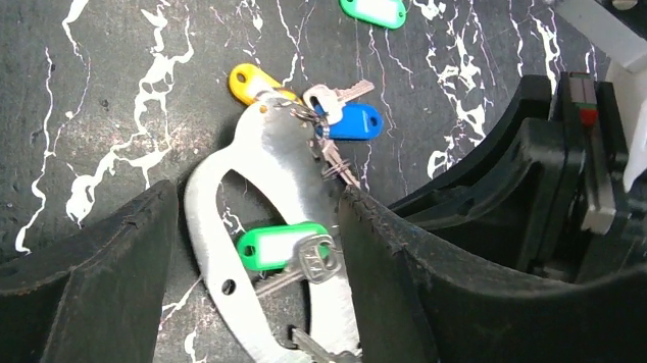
Does the green tag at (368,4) lie off the gripper's aim line by more than 1 inch? Reply YES or NO.
Answer: YES
In the picture, would the green tag be moved right or left to get to the green-tagged key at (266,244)?
Answer: Left
